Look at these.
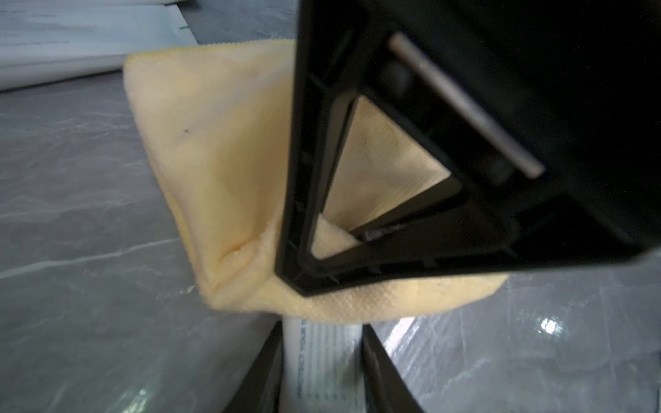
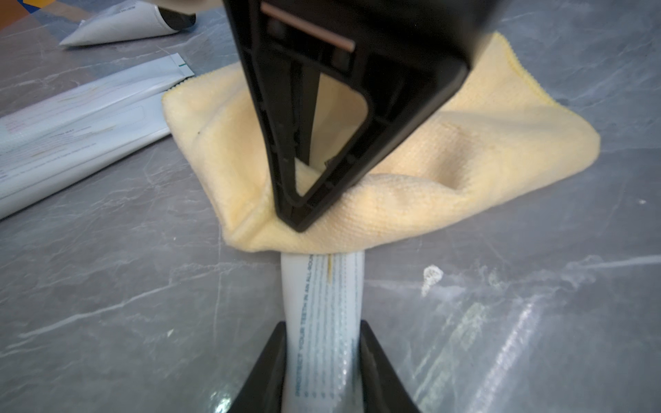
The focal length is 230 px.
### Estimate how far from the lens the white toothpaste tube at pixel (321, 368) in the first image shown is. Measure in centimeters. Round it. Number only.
8

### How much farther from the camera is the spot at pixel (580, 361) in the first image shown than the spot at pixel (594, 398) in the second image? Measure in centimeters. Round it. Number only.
3

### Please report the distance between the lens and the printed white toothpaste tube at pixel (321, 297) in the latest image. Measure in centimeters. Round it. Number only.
9

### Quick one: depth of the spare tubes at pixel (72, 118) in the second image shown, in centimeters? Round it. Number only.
16

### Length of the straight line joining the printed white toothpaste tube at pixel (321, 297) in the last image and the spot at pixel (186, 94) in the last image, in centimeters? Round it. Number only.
12

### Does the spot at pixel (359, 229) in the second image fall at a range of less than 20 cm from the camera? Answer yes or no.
yes

